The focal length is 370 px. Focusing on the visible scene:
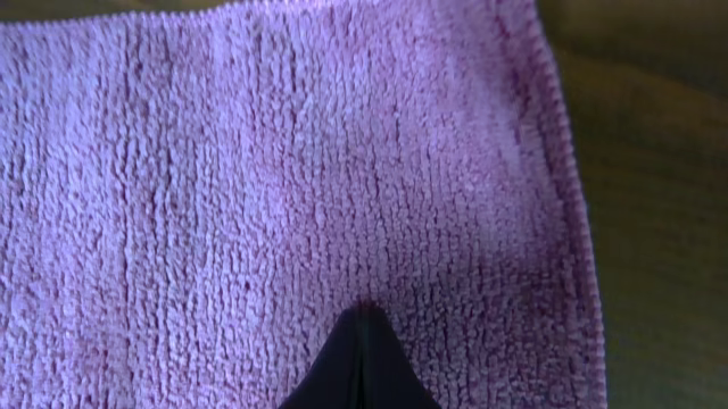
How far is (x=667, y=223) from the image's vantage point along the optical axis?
9.6 cm

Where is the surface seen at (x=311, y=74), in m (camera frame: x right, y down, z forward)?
(-0.014, -0.036, 0.103)

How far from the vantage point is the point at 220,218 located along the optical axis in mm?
101

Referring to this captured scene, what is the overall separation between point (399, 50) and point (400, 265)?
59 millimetres

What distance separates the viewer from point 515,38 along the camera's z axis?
0.101m

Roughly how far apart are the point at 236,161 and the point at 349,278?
4.5 centimetres

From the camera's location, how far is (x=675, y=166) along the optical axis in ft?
0.318

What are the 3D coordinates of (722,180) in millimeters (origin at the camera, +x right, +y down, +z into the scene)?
(95, -6, 96)

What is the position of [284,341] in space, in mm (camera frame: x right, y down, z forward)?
(-20, 37, 97)

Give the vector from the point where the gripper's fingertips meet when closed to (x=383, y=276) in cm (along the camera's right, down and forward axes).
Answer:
(0.6, -1.5, 0.2)

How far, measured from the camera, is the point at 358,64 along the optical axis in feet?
0.336

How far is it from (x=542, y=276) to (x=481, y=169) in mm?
32

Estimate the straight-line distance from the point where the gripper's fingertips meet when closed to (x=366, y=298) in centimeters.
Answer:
1.0

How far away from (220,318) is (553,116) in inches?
4.11

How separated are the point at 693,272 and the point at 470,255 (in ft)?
0.189

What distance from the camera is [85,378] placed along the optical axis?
9.9 centimetres

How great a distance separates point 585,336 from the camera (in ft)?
0.305

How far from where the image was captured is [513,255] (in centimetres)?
9.6

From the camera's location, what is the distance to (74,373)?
0.100m

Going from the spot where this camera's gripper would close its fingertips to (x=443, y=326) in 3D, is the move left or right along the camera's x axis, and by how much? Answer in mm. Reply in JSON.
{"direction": "right", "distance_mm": 21}

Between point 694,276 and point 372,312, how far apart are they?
0.084m
